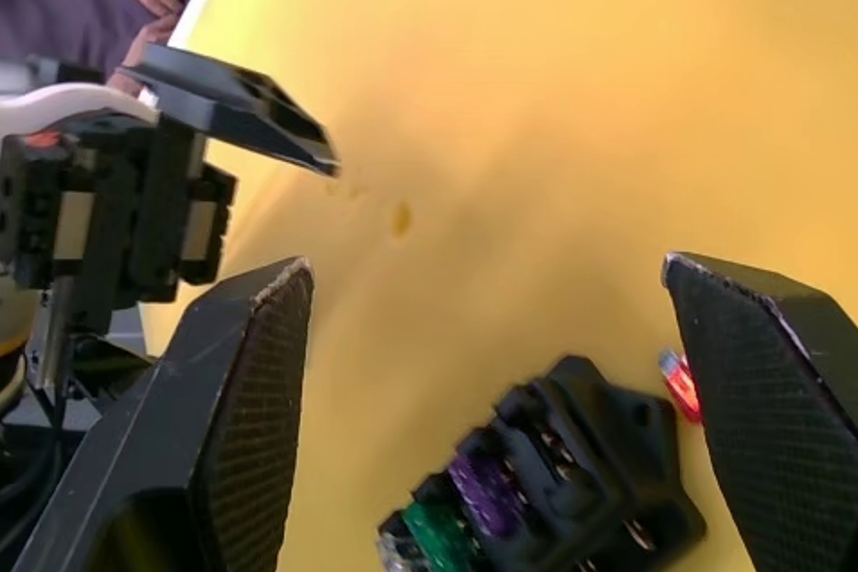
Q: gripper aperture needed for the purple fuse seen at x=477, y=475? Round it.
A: around 0.01 meters
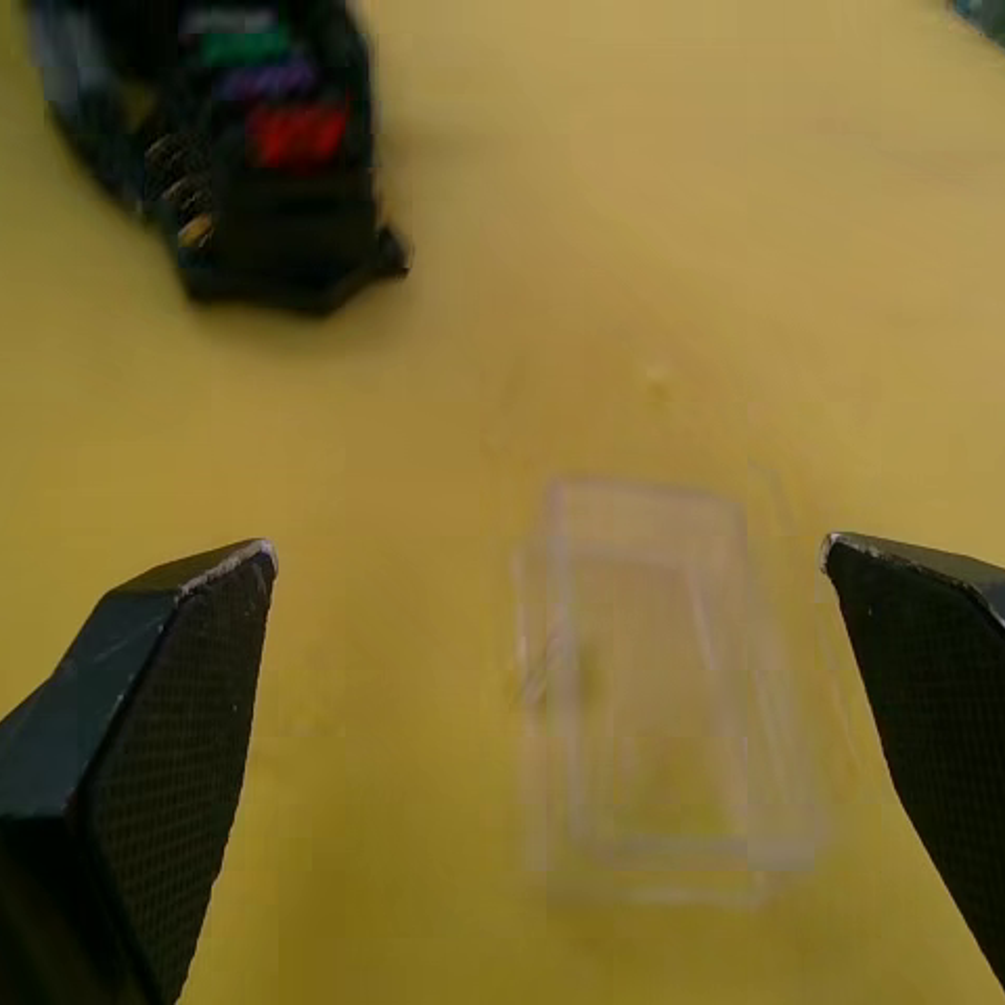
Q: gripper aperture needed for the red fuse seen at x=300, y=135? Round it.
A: around 0.02 meters
